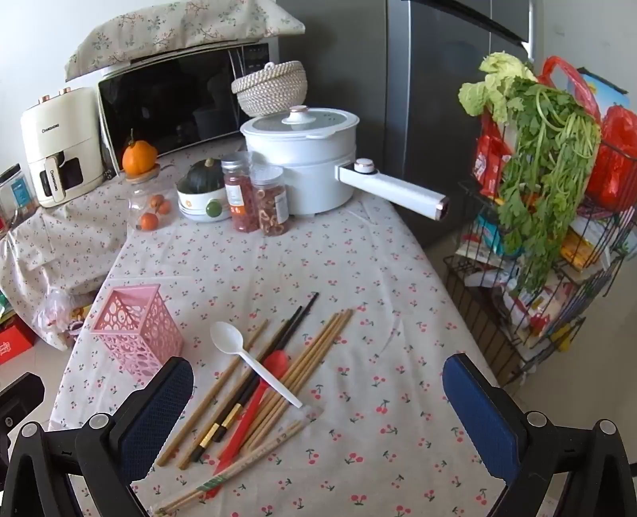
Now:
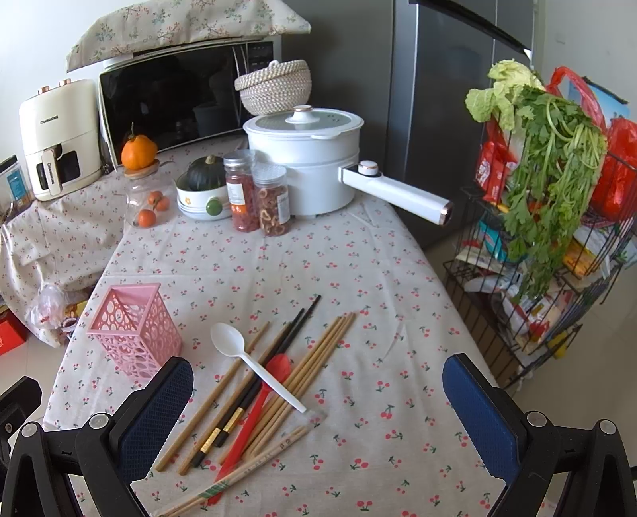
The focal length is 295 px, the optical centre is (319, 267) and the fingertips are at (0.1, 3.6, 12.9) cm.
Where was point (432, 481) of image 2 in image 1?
[427, 475]
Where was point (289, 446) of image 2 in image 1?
[285, 441]
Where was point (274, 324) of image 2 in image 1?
[272, 321]
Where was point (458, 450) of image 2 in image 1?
[454, 445]
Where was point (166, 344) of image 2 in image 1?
[167, 343]
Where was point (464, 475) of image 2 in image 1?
[459, 470]
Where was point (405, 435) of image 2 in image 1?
[400, 430]
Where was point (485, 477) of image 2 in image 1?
[481, 473]
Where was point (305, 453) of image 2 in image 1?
[301, 447]
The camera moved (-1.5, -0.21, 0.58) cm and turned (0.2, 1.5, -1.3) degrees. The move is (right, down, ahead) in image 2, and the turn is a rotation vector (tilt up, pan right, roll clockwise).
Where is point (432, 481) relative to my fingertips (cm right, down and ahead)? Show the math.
Match in image 1: (427, 475)
Lens distortion: too large to triangulate
Estimated depth: about 21.2 cm
Right of the camera: about 10.9 cm
Down from the camera: about 20.5 cm
From the fingertips = (right, down, depth) - fingertips = (10.9, 20.5, 21.2) - (0.1, 3.6, 12.9) = (10.8, 16.9, 8.3) cm
Would the fingertips close on that exact spot? no
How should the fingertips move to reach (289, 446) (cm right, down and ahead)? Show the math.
Match in image 1: (285, 441)
Lens distortion: too large to triangulate
Estimated depth: about 25.6 cm
Right of the camera: about -3.0 cm
Down from the camera: about 18.1 cm
From the fingertips = (right, down, depth) - fingertips = (-3.0, 18.1, 25.6) - (0.1, 3.6, 12.9) = (-3.1, 14.5, 12.7) cm
Would the fingertips close on that exact spot? no
